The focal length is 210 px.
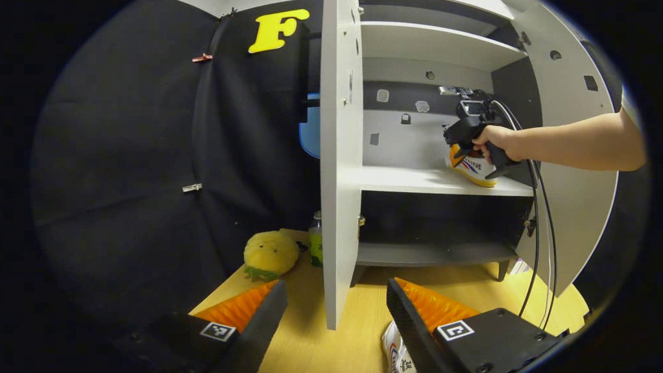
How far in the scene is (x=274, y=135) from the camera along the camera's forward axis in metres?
0.797

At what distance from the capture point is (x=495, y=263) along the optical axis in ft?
1.614

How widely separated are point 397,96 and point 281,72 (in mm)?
491

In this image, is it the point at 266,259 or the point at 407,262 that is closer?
the point at 407,262

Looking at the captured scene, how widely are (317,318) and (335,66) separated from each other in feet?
1.701

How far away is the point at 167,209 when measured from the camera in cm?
64.9

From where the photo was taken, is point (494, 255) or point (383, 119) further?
point (383, 119)

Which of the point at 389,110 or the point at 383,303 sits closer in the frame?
the point at 383,303

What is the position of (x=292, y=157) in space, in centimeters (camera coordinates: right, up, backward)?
(-15.6, 13.1, -80.6)

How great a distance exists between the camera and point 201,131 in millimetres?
775

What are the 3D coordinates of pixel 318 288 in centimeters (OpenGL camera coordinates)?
(-3.5, -31.0, -49.5)

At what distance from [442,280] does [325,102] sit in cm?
59.8

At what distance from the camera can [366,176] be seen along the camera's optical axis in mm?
506

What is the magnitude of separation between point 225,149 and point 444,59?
97.1cm

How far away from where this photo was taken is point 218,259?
935mm

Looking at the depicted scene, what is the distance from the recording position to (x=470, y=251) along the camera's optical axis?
0.426m

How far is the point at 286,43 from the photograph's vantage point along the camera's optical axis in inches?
27.16

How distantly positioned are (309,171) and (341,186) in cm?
63.0

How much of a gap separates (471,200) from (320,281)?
0.579 m

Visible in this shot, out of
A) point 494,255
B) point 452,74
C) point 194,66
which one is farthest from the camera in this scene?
point 194,66

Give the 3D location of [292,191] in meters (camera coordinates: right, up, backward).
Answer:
(-0.163, -0.022, -0.848)

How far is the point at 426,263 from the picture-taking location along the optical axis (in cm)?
41.3

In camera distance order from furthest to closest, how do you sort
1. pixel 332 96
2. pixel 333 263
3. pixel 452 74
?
pixel 452 74 > pixel 333 263 > pixel 332 96
